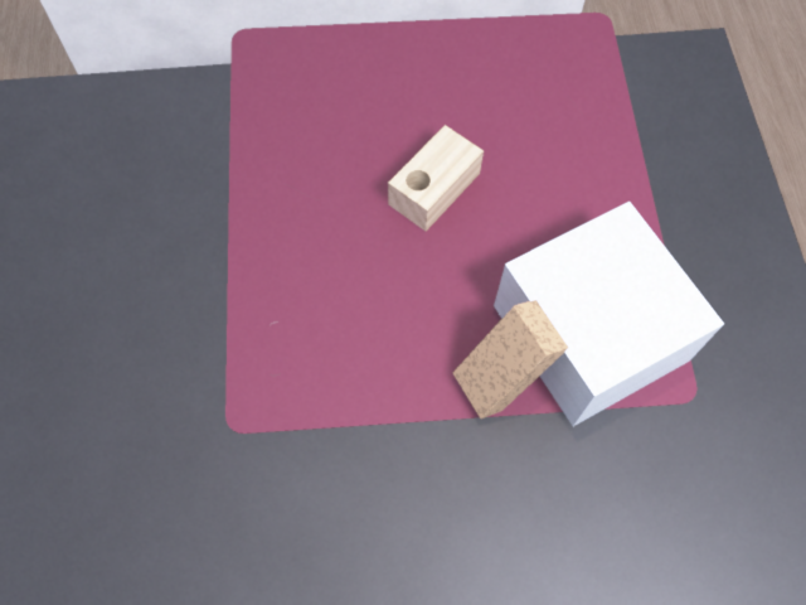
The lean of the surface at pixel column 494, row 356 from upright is 29°.
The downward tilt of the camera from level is 65°.
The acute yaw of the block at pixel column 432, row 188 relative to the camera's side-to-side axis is 51°.
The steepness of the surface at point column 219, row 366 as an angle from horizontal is 1°.
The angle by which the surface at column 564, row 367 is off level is 90°.
